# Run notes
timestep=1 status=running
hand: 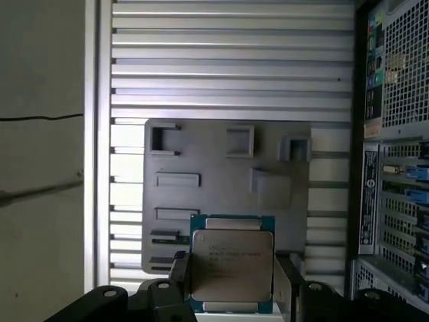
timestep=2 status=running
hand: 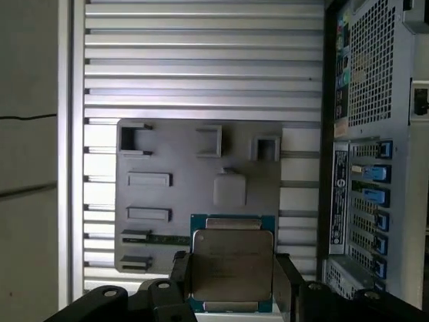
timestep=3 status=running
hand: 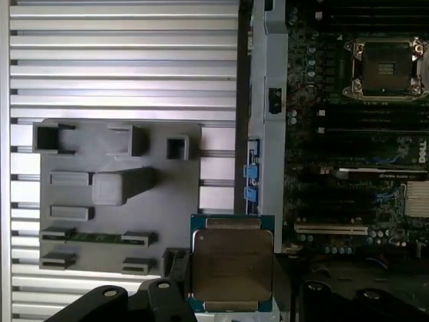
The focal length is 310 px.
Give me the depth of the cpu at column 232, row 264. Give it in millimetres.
159 millimeters

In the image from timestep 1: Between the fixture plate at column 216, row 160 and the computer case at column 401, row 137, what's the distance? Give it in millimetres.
209 millimeters

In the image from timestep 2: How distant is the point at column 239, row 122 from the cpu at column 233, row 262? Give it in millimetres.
268 millimeters

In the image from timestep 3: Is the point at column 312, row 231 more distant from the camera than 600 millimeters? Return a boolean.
false

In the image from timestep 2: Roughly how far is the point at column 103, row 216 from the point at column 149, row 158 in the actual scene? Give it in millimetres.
103 millimeters

